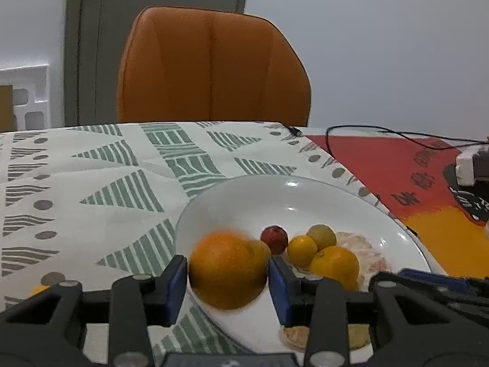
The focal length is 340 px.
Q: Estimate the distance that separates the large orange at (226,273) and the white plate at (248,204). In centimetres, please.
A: roughly 16.1 cm
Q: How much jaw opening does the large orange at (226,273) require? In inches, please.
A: roughly 1.3 in
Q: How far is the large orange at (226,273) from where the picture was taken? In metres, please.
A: roughly 0.138 m
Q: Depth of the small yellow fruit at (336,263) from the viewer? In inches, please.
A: roughly 9.1 in
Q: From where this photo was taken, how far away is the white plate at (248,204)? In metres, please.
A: roughly 0.296 m
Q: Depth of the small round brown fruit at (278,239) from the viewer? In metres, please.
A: roughly 0.267 m
